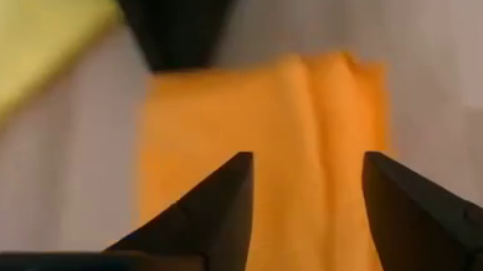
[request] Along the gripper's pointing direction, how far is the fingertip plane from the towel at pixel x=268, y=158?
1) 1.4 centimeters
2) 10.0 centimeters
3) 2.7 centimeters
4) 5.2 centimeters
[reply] 4) 5.2 centimeters
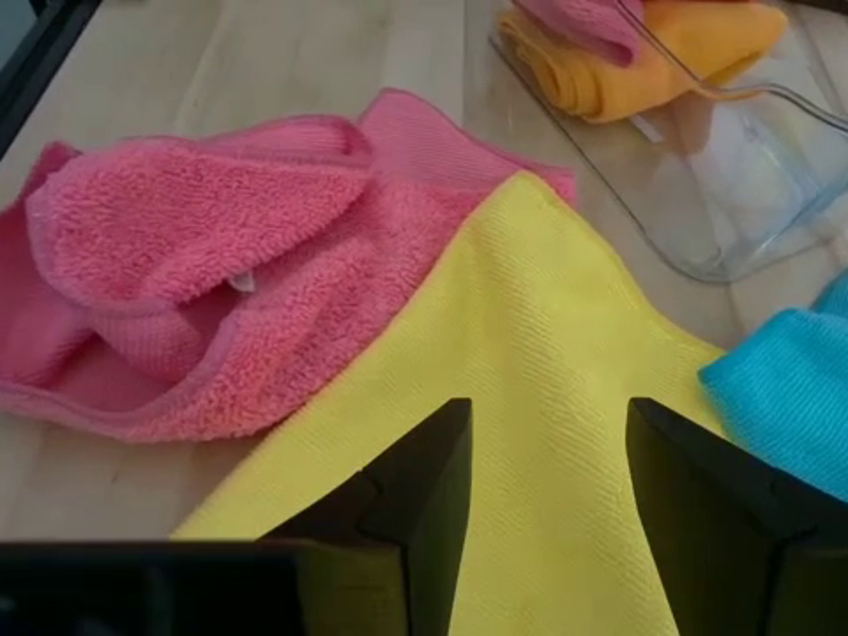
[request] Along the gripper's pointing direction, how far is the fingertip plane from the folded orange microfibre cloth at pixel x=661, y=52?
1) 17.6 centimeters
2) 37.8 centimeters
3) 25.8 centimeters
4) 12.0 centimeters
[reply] 3) 25.8 centimeters
